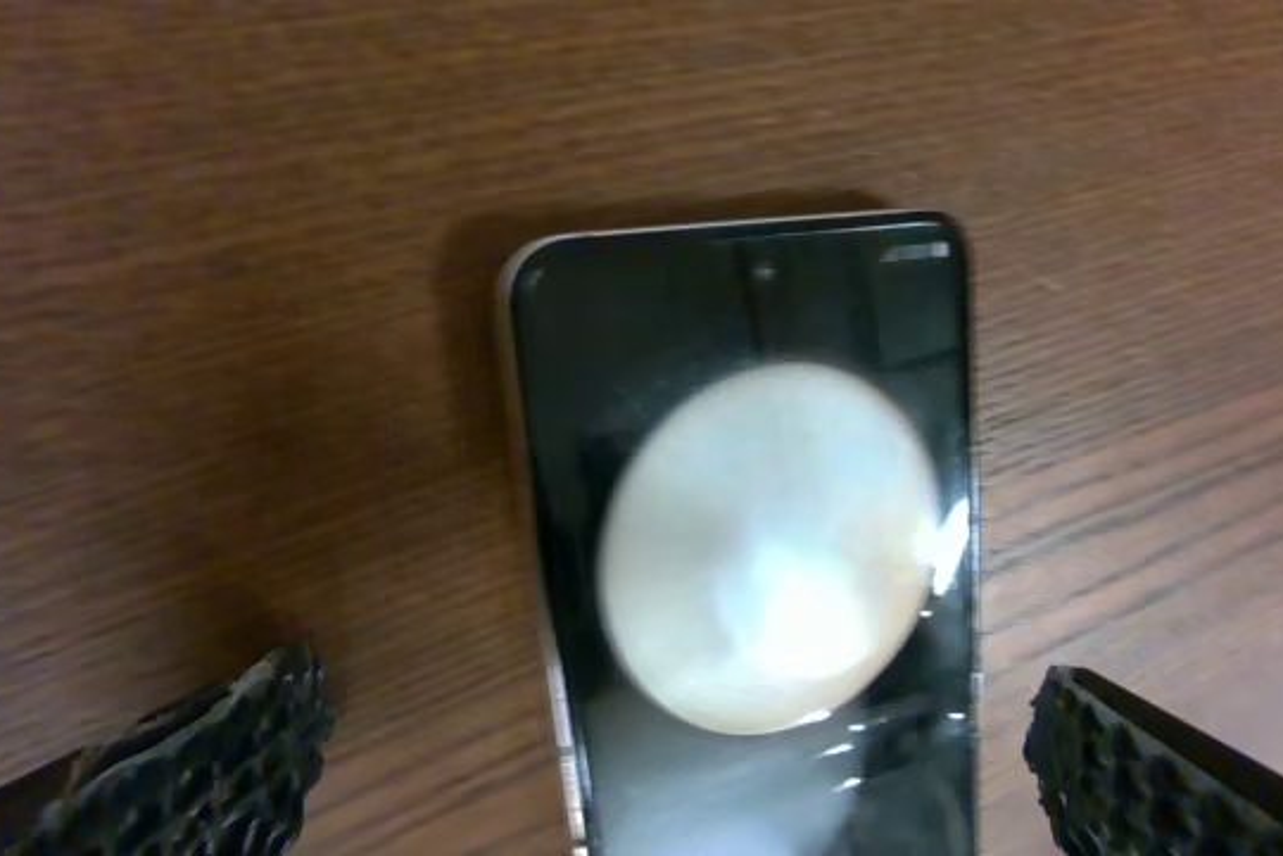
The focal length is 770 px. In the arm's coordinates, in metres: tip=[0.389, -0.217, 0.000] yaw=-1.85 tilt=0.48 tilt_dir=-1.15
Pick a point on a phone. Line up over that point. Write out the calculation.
Phone: pixel (649, 312)
Spot straight below the gripper: (649, 659)
Error right in the image ≈ 0.000 m
Error up in the image ≈ 0.048 m
Image right, in the arm's axes = (cos(yaw), sin(yaw)) = (cos(-1.85), sin(-1.85)) = (-0.276, -0.961)
Image up, in the arm's axes = (-sin(yaw), cos(yaw)) = (0.961, -0.276)
Move = error right × image right + error up × image up = 0.000 × (-0.276, -0.961) + 0.048 × (0.961, -0.276) = (0.046, -0.013) m
Target = tip + move = (0.389, -0.217) + (0.046, -0.013) = (0.435, -0.230) m
Distance to move = √(0.046² + (-0.013)²) = 0.048 m
Lined up before moving (within 0.02 m)? 0.048 ≥ 0.02, so no
